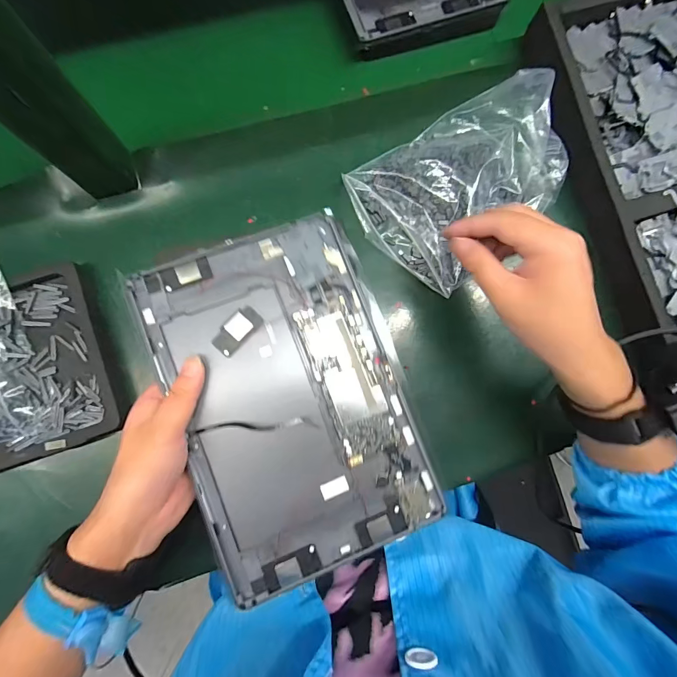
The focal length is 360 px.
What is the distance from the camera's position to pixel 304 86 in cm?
37.6

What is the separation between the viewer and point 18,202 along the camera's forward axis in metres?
0.322

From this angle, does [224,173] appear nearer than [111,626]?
No

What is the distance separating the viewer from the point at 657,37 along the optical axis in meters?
0.341

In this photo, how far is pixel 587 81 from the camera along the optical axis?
0.343 metres

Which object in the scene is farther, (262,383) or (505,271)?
(262,383)

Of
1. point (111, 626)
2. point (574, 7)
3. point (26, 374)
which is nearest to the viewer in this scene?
point (111, 626)

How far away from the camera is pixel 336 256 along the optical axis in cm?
29.3

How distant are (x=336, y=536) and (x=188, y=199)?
324 mm

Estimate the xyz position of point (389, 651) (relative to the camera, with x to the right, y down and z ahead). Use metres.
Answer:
(0.034, 0.213, 0.244)

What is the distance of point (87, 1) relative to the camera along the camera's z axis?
42.0 centimetres

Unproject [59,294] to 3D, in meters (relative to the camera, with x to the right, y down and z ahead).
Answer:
(-0.248, -0.039, 0.319)

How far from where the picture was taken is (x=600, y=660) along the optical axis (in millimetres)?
199

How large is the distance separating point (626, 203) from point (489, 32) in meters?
0.222

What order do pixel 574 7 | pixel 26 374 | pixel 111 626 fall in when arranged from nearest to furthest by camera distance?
pixel 111 626, pixel 26 374, pixel 574 7

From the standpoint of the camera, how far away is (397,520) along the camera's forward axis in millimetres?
270

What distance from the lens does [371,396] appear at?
0.279m

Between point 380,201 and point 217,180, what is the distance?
15.8 cm

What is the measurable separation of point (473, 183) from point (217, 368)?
274 mm

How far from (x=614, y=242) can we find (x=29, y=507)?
0.582 metres

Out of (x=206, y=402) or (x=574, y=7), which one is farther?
(x=574, y=7)

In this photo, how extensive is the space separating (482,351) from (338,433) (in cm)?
17.6

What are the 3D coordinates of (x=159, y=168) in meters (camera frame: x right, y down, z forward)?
(-0.168, -0.160, 0.336)
